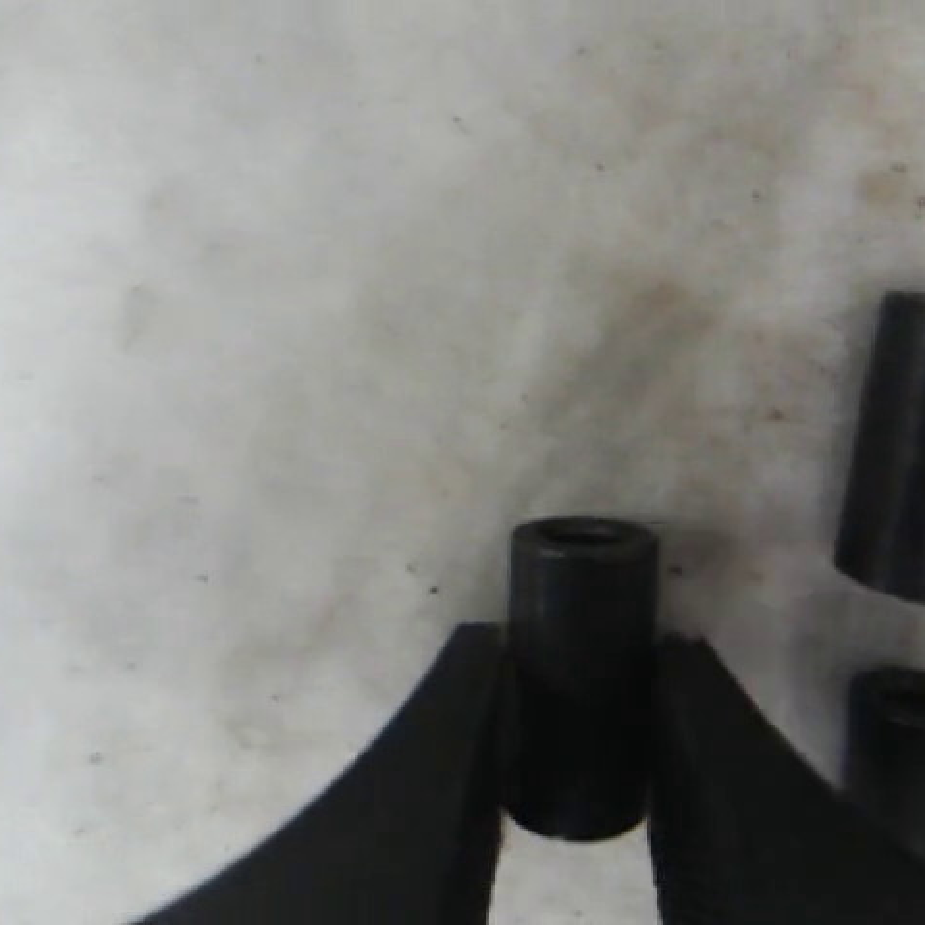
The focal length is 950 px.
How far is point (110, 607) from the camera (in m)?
0.131
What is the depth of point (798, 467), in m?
0.123
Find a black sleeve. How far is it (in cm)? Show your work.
Position in the image: (582, 617)
Opposite edges: (571, 838), (586, 517)
Size in the image = √((586 - 571)² + (838 - 517)²) = 321 px
True size ≈ 3.6 cm
Distance = focal length × true size / size in the image = 950 × 3.6 / 321 = 10.7 cm
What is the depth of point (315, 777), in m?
0.134
